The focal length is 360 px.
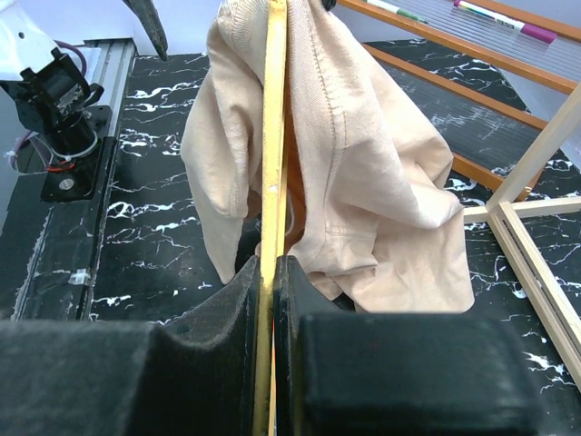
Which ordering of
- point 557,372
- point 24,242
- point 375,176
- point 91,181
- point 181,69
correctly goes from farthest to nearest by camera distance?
1. point 181,69
2. point 91,181
3. point 24,242
4. point 557,372
5. point 375,176

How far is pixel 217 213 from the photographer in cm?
25.2

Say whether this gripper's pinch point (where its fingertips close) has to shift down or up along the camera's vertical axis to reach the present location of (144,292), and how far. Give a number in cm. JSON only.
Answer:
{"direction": "down", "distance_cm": 6.7}

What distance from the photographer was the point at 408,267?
1.325ft

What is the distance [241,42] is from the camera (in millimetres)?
163

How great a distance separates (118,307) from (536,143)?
0.50 metres

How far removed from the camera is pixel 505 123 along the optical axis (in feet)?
1.97

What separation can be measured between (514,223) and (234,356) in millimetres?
461

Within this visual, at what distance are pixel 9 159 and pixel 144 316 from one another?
0.36 m

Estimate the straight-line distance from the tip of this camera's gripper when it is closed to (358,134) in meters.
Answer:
0.09

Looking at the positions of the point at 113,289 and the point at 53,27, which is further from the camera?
the point at 53,27

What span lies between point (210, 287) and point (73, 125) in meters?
0.30

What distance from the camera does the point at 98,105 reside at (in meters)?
0.60

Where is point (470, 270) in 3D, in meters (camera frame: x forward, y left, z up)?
(0.445, -0.225, -0.061)

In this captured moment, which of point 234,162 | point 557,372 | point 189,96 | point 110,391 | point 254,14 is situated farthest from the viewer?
point 189,96

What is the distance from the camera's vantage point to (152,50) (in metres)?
0.73

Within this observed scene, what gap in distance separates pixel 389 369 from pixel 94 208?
538 mm

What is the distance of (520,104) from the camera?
2.084ft

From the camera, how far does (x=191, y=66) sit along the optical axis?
2.230 feet

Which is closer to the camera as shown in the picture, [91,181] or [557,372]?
[557,372]

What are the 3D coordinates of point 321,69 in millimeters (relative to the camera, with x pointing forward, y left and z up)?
(170, -15, 72)

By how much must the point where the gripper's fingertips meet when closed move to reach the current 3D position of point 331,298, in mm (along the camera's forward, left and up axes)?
(256, -54, -71)

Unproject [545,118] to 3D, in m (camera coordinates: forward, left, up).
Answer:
(0.603, -0.434, 0.176)

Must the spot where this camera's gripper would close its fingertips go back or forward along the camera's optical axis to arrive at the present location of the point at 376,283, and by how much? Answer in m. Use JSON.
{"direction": "forward", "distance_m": 0.246}

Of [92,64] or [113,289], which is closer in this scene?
[113,289]

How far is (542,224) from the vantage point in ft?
1.60

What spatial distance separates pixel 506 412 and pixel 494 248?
0.50m
